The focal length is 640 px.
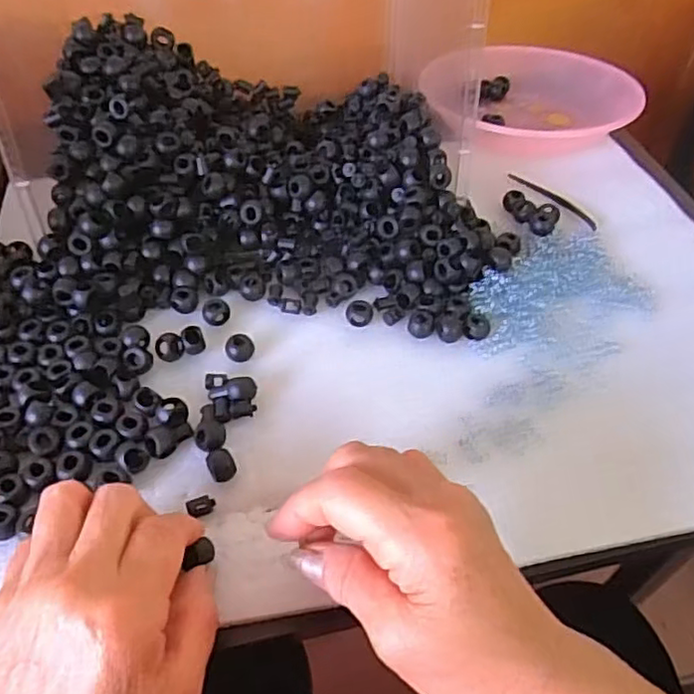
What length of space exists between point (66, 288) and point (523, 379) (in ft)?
0.953

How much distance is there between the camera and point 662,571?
1.966 ft

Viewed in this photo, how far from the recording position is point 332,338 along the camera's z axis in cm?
40.9

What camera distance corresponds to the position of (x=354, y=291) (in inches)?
16.97

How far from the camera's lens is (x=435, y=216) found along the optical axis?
17.43 inches

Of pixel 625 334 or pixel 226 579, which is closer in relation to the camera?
pixel 226 579

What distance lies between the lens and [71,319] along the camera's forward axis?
401 millimetres

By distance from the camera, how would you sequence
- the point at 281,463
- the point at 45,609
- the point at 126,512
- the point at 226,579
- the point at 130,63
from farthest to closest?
1. the point at 130,63
2. the point at 281,463
3. the point at 226,579
4. the point at 126,512
5. the point at 45,609

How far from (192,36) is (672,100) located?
712 millimetres

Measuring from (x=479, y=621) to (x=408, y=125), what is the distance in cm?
34.9

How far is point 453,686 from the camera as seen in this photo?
229 mm

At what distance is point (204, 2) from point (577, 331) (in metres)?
0.360

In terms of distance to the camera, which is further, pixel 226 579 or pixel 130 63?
pixel 130 63

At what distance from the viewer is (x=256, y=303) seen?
426 mm

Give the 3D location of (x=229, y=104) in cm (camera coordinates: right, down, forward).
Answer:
(-9.4, -19.4, 51.1)

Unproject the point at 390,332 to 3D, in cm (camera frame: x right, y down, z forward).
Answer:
(2.8, -0.9, 41.3)

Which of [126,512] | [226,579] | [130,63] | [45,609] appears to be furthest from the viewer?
[130,63]

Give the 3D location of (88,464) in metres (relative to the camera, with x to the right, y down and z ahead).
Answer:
(-0.138, 0.063, 0.342)

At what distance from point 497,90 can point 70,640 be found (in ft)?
1.917

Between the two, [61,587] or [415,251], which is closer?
[61,587]

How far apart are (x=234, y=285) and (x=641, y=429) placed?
26.8cm

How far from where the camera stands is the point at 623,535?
12.97 inches

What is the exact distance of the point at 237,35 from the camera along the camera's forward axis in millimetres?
492
